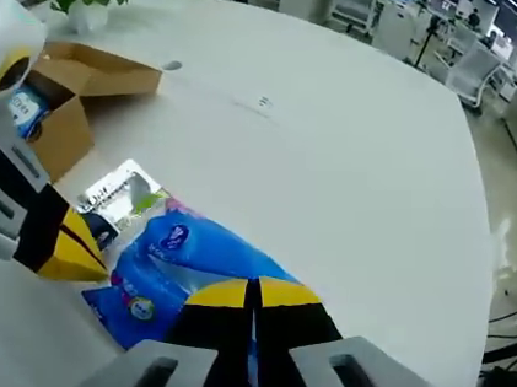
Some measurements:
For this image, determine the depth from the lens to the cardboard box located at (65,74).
Approximately 34.0 cm

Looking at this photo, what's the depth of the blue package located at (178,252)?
Approximately 13.1 cm

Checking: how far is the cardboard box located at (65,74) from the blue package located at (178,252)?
Approximately 40.1 cm

